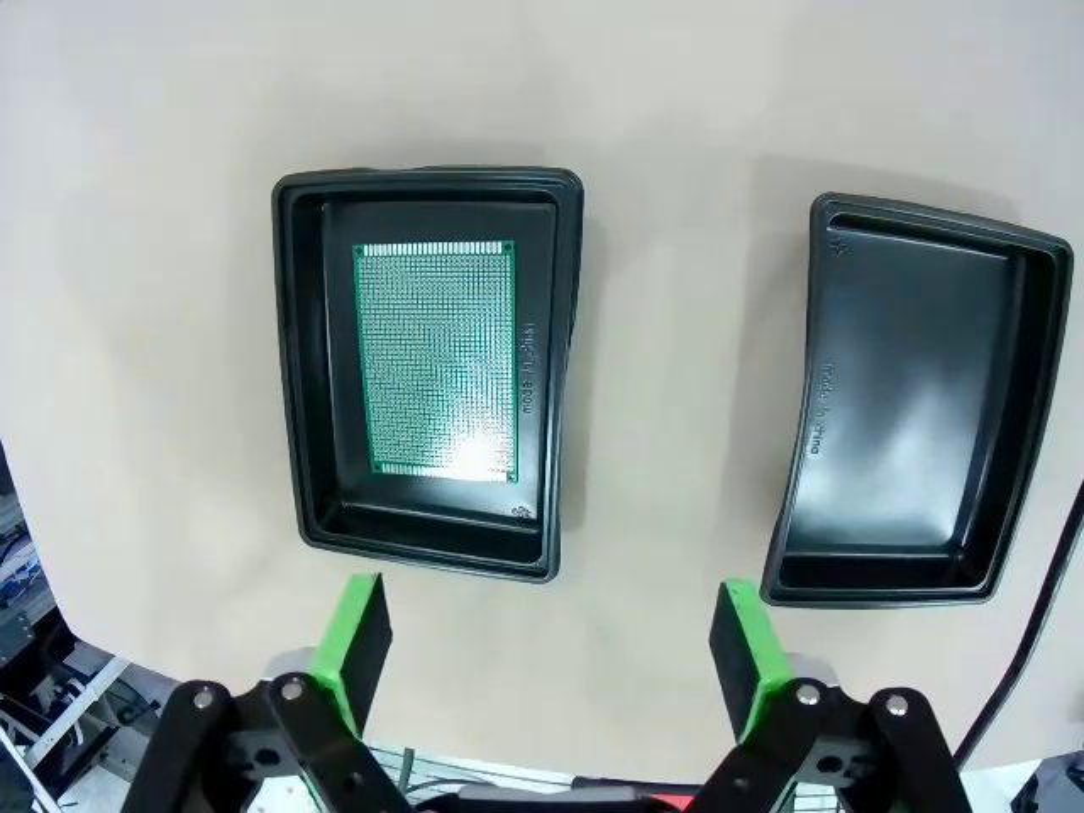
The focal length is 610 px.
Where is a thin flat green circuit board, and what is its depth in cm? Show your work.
Location: (437, 361)
Endpoints: (433, 242), (439, 477)
Apparent size = sqrt((439 - 433)^2 + (477 - 242)^2) = 235 px
Real size: about 12.0 cm
Depth = focal length * real size / apparent size = 610 * 12.0 / 235 = 31.1 cm
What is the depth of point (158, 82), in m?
0.261
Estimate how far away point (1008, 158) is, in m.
0.208
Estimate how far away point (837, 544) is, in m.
0.289
